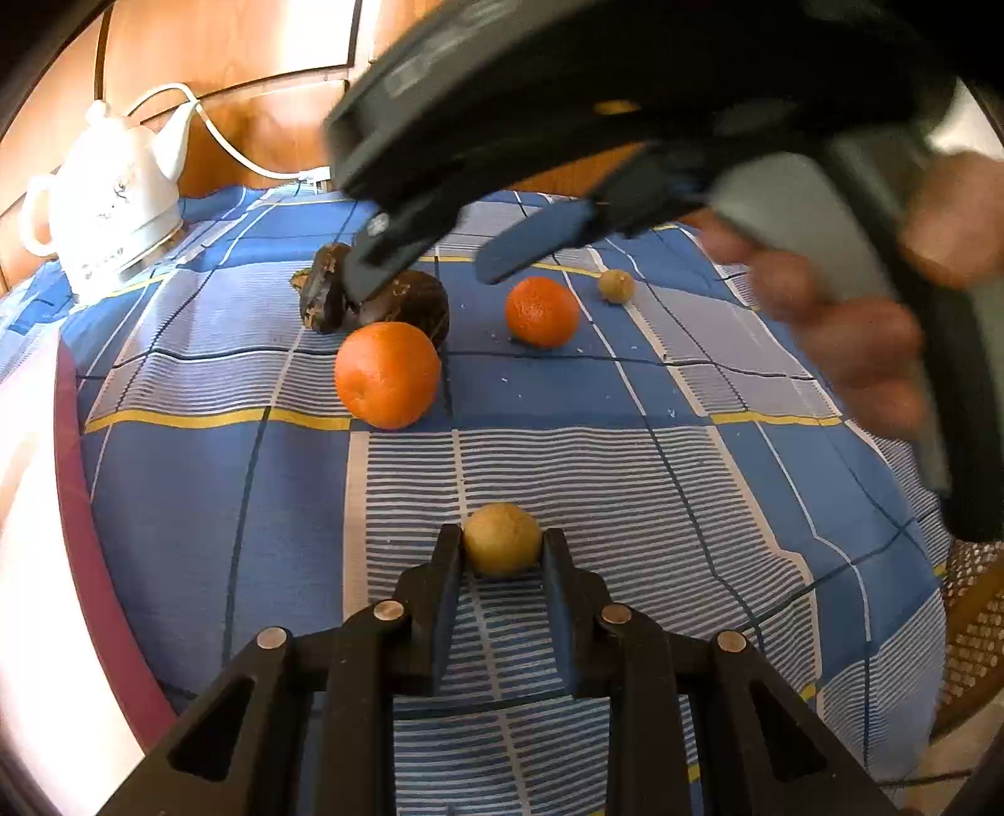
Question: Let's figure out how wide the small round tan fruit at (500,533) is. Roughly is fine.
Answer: 2 cm

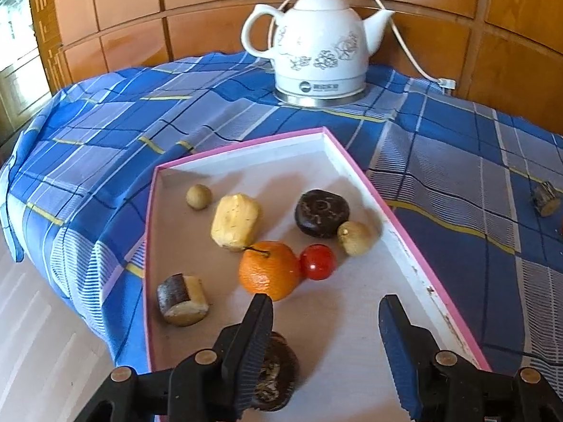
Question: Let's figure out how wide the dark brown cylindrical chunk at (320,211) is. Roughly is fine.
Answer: 4 cm

